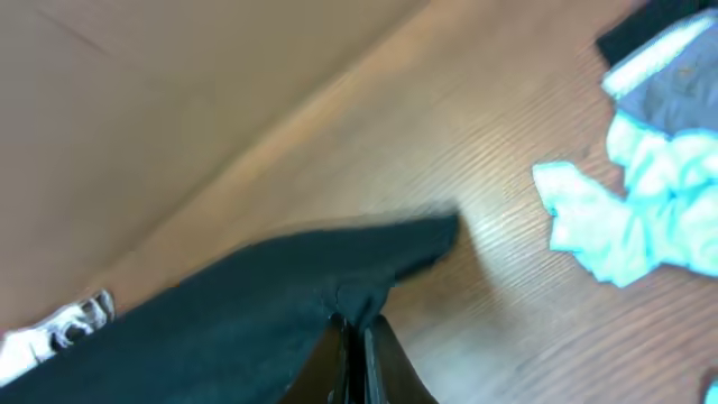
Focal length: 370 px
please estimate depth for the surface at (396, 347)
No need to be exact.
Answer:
7cm
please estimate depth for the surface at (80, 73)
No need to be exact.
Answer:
48cm
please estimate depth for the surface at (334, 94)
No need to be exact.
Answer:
67cm
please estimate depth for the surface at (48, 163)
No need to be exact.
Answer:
55cm
